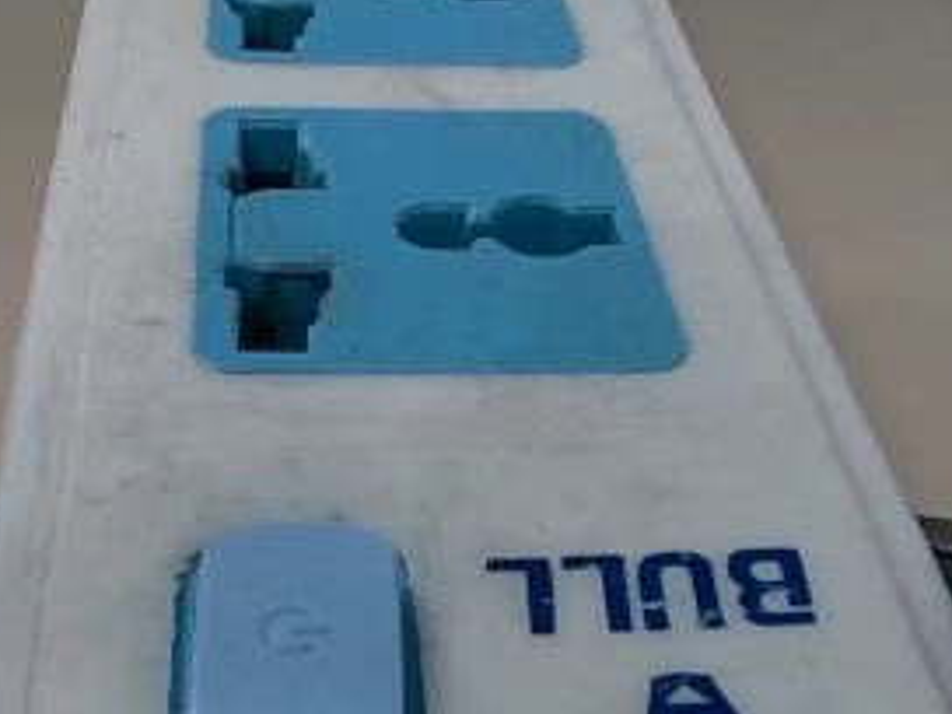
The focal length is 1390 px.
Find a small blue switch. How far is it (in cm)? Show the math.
Pixel: (292, 652)
Opposite edges: (176, 687), (407, 687)
Size in the image = 407 - 176 = 231 px
Real size ≈ 1.1 cm
Distance from the camera = focal length · real size / size in the image = 1390 · 1.1 / 231 = 6.6 cm
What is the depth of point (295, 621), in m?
0.07
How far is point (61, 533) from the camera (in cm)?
7.2
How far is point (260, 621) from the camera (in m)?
0.07
